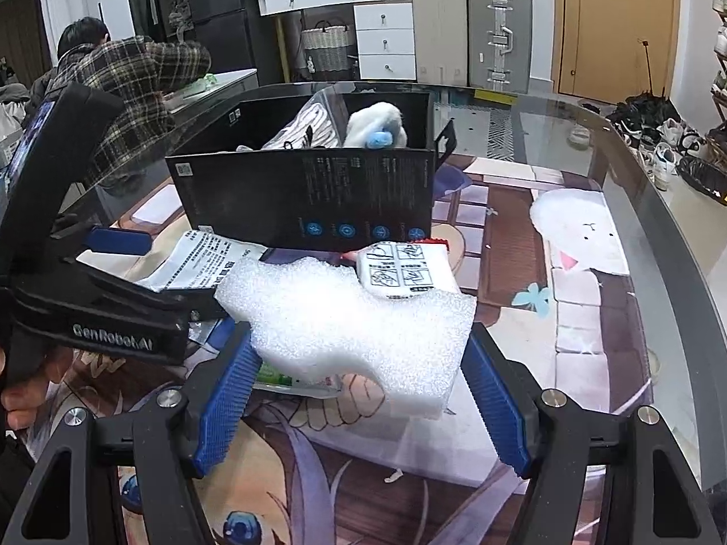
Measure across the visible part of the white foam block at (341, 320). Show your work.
True size ≈ 3.7 cm
Endpoints: (328, 377), (353, 270)
Size in the image = √((353 − 328)² + (377 − 270)²) = 110 px
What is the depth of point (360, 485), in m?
0.12
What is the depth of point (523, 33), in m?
1.44
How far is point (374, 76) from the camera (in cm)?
194.0
